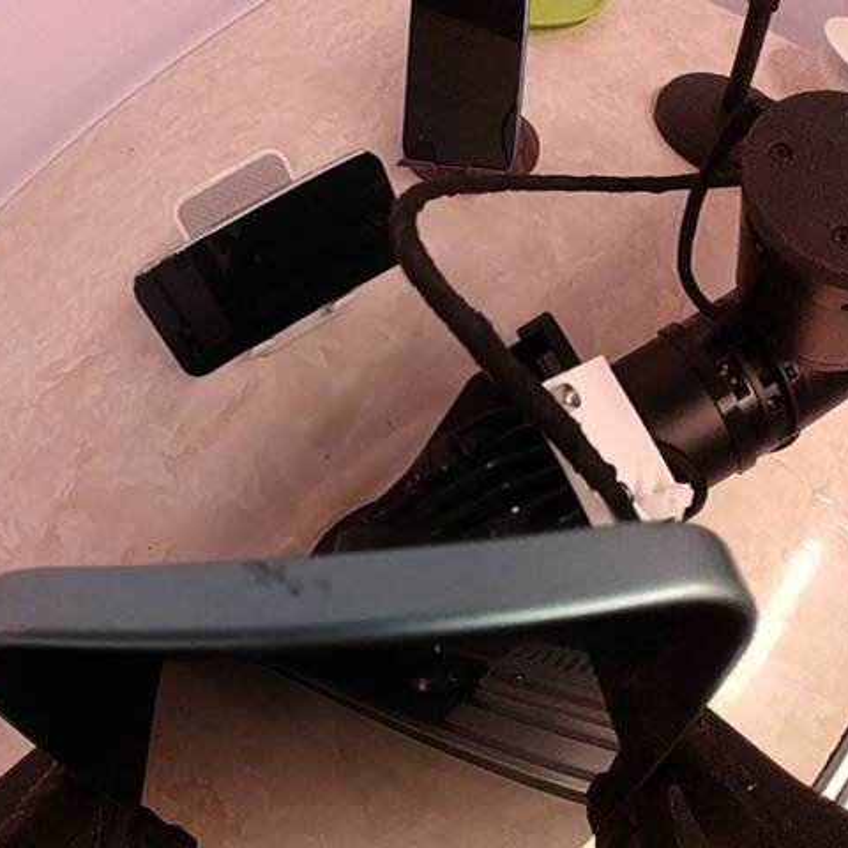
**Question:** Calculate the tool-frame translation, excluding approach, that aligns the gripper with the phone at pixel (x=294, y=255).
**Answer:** Left: 4 centimetres; up: 3 centimetres.

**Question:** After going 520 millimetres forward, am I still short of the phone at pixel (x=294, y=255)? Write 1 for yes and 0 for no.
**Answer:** 0

